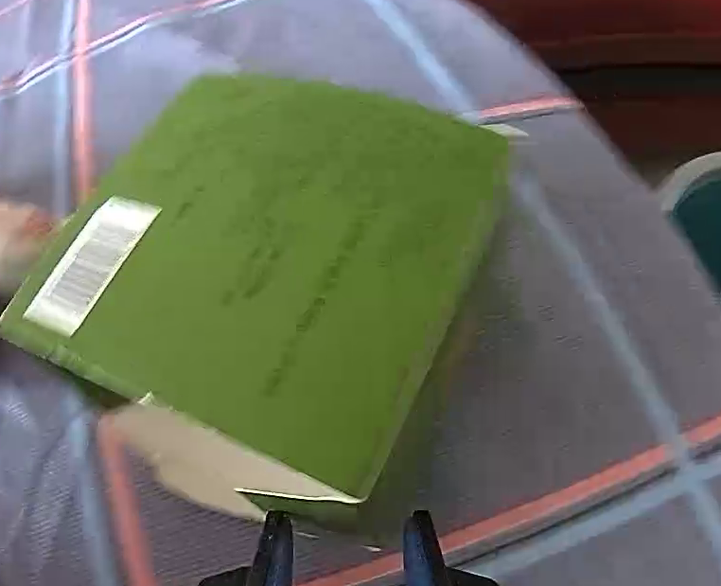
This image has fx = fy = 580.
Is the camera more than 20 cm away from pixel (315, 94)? No
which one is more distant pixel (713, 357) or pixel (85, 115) Pixel (85, 115)
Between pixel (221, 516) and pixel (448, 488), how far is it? 6.5 cm
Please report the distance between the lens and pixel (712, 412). 15.7 cm
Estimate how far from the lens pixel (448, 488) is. 15.4 cm
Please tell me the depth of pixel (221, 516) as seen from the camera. 15.4 cm
